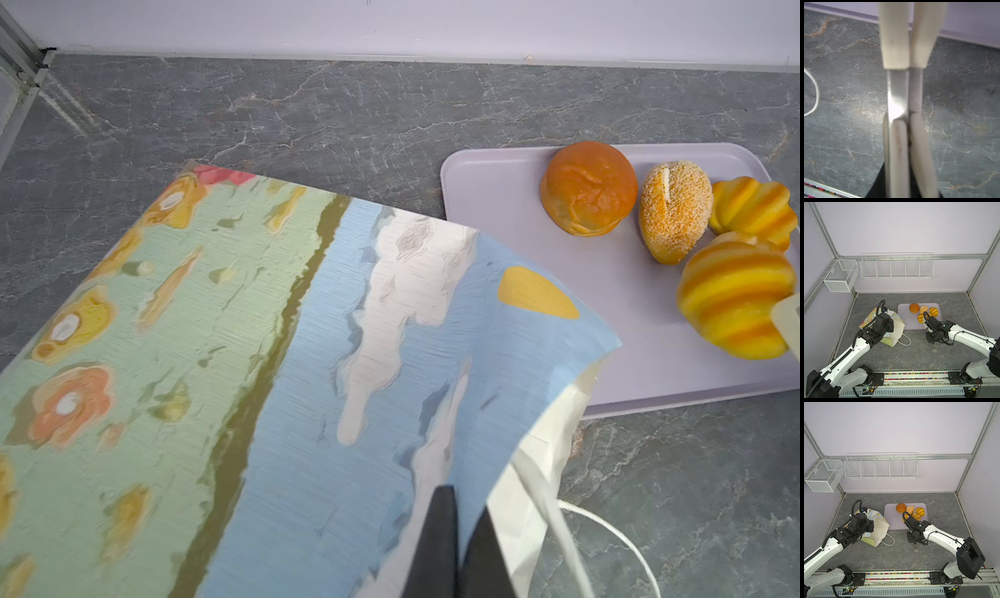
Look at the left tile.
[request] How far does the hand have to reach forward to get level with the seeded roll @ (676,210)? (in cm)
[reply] Approximately 26.8 cm.
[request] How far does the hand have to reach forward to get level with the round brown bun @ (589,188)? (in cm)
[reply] Approximately 27.9 cm.
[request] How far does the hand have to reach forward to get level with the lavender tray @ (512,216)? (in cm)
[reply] Approximately 30.1 cm.
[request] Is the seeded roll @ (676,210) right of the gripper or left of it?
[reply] For the seeded roll @ (676,210), it's right.
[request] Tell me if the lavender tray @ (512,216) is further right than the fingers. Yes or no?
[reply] yes
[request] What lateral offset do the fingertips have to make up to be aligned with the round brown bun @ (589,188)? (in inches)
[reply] For the round brown bun @ (589,188): 5.3 in to the right.
